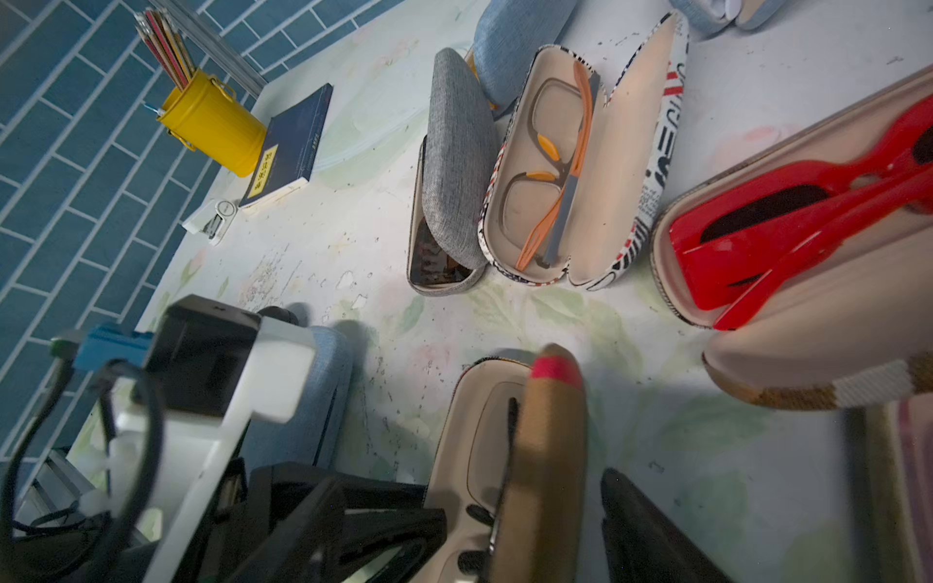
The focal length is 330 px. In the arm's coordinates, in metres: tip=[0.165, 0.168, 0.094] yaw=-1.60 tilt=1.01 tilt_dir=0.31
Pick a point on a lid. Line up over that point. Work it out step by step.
Lid: pixel (636, 120)
Where the gripper would land: (556, 484)
Gap right in the image: about 0.074 m
Gap up in the image: about 0.174 m
Image right, in the arm's axes = (cos(yaw), sin(yaw)) = (cos(-1.60), sin(-1.60)) = (-0.029, -1.000)
Image up, in the arm's axes = (-sin(yaw), cos(yaw)) = (1.000, -0.029)
Move = gap right * image right + gap up * image up = 0.074 * (-0.029, -1.000) + 0.174 * (1.000, -0.029) = (0.172, -0.079) m
New position = tip + move = (0.165, 0.168) + (0.172, -0.079) = (0.337, 0.089) m
Length of the move = sqrt(0.172^2 + (-0.079)^2) = 0.189 m
Lined up before moving (within 0.02 m)? 0.189 >= 0.02, so no
